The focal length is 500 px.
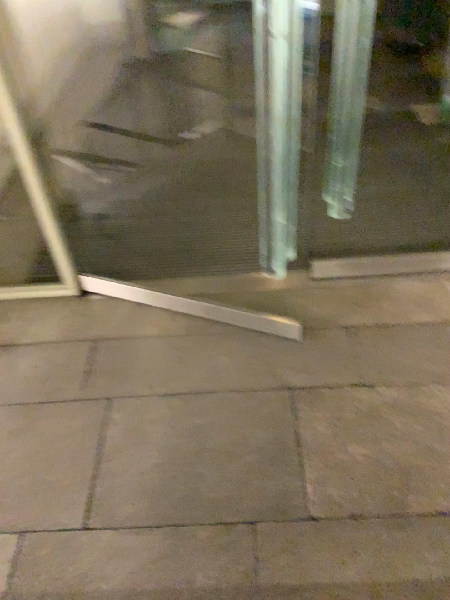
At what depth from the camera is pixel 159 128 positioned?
433 centimetres

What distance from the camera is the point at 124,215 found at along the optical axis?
330cm

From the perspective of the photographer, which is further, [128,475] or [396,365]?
[396,365]

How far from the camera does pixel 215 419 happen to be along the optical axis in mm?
2031

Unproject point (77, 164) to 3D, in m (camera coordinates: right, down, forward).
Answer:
(-1.14, -1.01, 3.91)

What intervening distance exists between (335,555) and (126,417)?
94 cm

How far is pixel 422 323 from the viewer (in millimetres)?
2365

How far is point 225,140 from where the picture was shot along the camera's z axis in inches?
159

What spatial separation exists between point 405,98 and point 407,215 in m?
1.88

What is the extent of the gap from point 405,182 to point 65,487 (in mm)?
2770

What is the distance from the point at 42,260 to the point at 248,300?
129cm

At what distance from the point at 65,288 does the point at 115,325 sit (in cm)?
34

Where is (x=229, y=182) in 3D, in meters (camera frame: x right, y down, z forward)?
(0.04, -0.78, 3.51)

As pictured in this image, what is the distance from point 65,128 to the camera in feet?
14.8

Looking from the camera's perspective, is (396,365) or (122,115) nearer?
(396,365)

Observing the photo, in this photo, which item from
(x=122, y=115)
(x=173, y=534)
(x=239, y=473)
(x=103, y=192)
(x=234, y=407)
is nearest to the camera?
(x=173, y=534)

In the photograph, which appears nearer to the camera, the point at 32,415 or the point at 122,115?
the point at 32,415

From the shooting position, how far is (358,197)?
3260mm

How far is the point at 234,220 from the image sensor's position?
316cm

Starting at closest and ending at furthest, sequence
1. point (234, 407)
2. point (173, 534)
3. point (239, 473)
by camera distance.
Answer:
point (173, 534) < point (239, 473) < point (234, 407)

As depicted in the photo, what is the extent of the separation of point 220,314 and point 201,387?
40 cm

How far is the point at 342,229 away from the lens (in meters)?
3.00

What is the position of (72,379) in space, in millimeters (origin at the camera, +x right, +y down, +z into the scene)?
(-675, 384, 2236)
